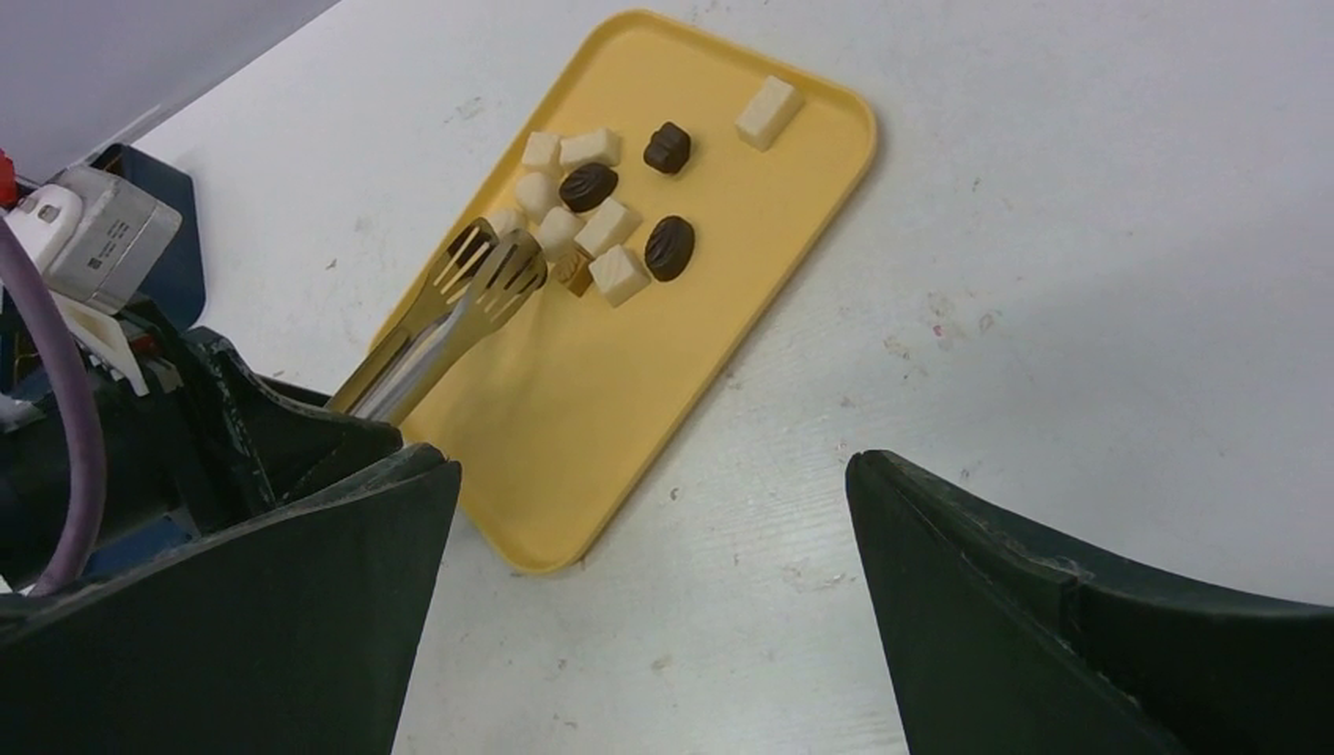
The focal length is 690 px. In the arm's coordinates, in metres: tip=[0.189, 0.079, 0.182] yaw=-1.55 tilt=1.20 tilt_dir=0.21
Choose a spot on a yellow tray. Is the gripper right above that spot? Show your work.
Yellow tray: at (557, 408)
Where the gripper would land: (829, 519)
Gap right in the picture ≈ -0.150 m
Gap up in the picture ≈ 0.066 m
Picture right, in the arm's axes = (cos(yaw), sin(yaw)) = (cos(-1.55), sin(-1.55)) = (0.021, -1.000)
Picture up, in the arm's axes = (-sin(yaw), cos(yaw)) = (1.000, 0.021)
Move = gap right × picture right + gap up × picture up = -0.150 × (0.021, -1.000) + 0.066 × (1.000, 0.021) = (0.063, 0.151) m
Goal = tip + move = (0.189, 0.079) + (0.063, 0.151) = (0.252, 0.230) m
Distance to move = √(0.063² + 0.151²) = 0.164 m
Lined up (within 0.02 m)? 0.164 ≥ 0.02, so no
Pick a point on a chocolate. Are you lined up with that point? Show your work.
Chocolate: at (669, 250)
Where the gripper would land: (829, 519)
Gap right in the picture ≈ -0.074 m
Gap up in the picture ≈ 0.143 m
Picture right, in the arm's axes = (cos(yaw), sin(yaw)) = (cos(-1.55), sin(-1.55)) = (0.021, -1.000)
Picture up, in the arm's axes = (-sin(yaw), cos(yaw)) = (1.000, 0.021)
Move = gap right × picture right + gap up × picture up = -0.074 × (0.021, -1.000) + 0.143 × (1.000, 0.021) = (0.141, 0.077) m
Goal = tip + move = (0.189, 0.079) + (0.141, 0.077) = (0.330, 0.156) m
Distance to move = √(0.141² + 0.077²) = 0.161 m
Lined up (within 0.02 m)? 0.161 ≥ 0.02, so no
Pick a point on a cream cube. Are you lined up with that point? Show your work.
Cream cube: at (766, 117)
Where the gripper would land: (829, 519)
Gap right in the picture ≈ -0.017 m
Gap up in the picture ≈ 0.210 m
Picture right, in the arm's axes = (cos(yaw), sin(yaw)) = (cos(-1.55), sin(-1.55)) = (0.021, -1.000)
Picture up, in the arm's axes = (-sin(yaw), cos(yaw)) = (1.000, 0.021)
Move = gap right × picture right + gap up × picture up = -0.017 × (0.021, -1.000) + 0.210 × (1.000, 0.021) = (0.210, 0.021) m
Goal = tip + move = (0.189, 0.079) + (0.210, 0.021) = (0.399, 0.100) m
Distance to move = √(0.210² + 0.021²) = 0.211 m
Lined up (within 0.02 m)? 0.211 ≥ 0.02, so no
